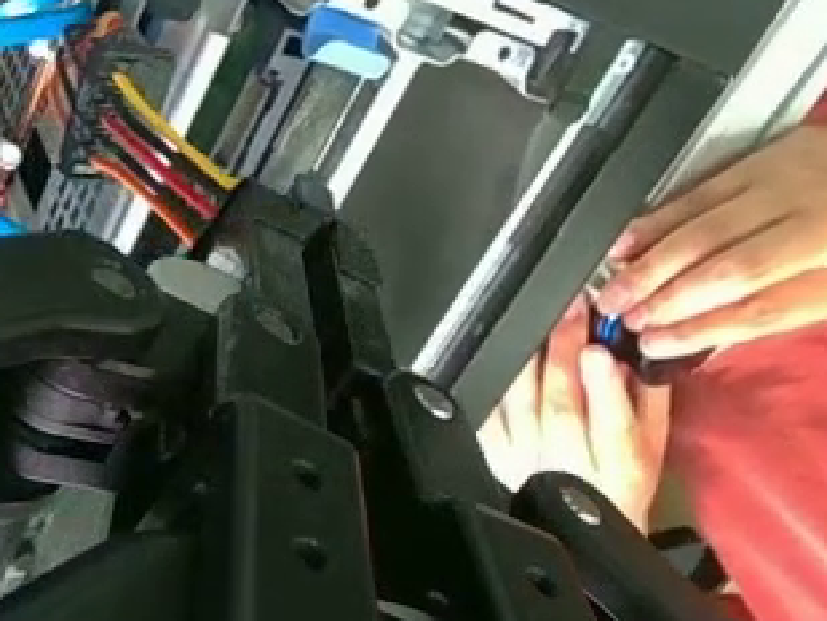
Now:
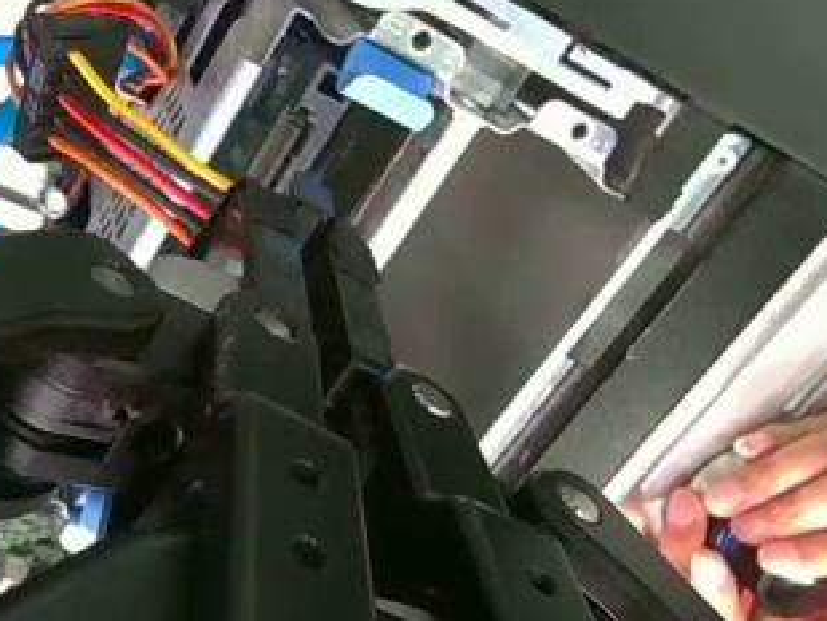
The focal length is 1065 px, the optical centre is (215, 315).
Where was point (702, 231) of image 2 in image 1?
[611, 122]
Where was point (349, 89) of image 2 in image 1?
[316, 55]
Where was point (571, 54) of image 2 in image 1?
out of view
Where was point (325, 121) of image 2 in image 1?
[290, 78]
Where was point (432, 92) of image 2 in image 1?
[381, 40]
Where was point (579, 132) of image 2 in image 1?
[504, 53]
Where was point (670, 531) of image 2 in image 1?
[560, 333]
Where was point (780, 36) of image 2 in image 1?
out of view
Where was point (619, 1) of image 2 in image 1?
out of view
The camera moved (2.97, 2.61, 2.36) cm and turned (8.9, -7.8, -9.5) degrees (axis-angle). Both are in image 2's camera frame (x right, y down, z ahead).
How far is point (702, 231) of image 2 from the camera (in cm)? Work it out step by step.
Match in image 1: (611, 122)
Lens distortion: small
With the camera's turn undone = (611, 122) rotated by (-8.9, 7.8, 9.5) degrees = (794, 366)
Parallax in y = 366 − 231 = 135 px
Pixels from centre = 366 − 315 = 51 px
Depth = (focal length × move down − pixels from centre × move ahead) ÷ parallax = (1065 × 2.61 − 51 × 2.36) ÷ 135 = (2779.65 − 120.36) ÷ 135 = 2659.29 ÷ 135 = 19.7 cm
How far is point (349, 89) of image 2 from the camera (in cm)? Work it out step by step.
Match in image 1: (316, 55)
Lens distortion: small
With the camera's turn undone = (316, 55) rotated by (-8.9, 7.8, 9.5) degrees = (489, 253)
Parallax in y = 253 − 89 = 164 px
Pixels from centre = 253 − 315 = -62 px
Depth = (focal length × move down − pixels from centre × move ahead) ÷ parallax = (1065 × 2.61 − (-62) × 2.36) ÷ 164 = (2779.65 − (-146.32)) ÷ 164 = 2925.97 ÷ 164 = 17.8 cm
